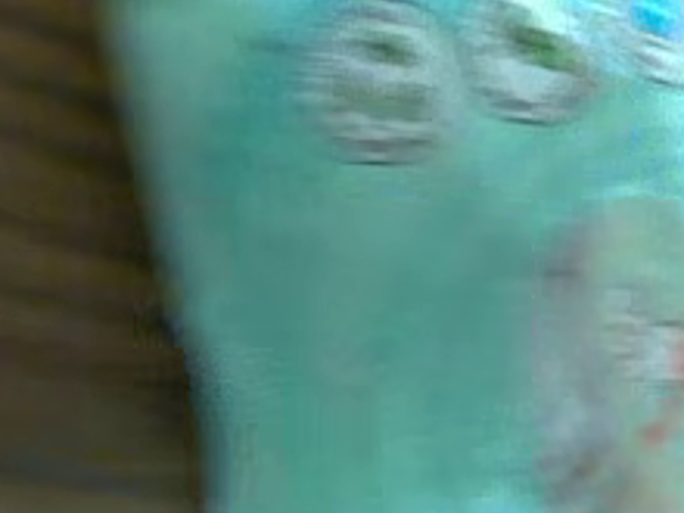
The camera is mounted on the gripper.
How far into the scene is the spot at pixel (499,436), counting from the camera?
0.103 m
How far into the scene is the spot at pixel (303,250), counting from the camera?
0.095 m
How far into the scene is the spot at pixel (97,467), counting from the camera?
0.113 m
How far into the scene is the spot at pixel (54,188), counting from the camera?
0.103 m
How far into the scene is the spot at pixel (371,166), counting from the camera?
0.091 m
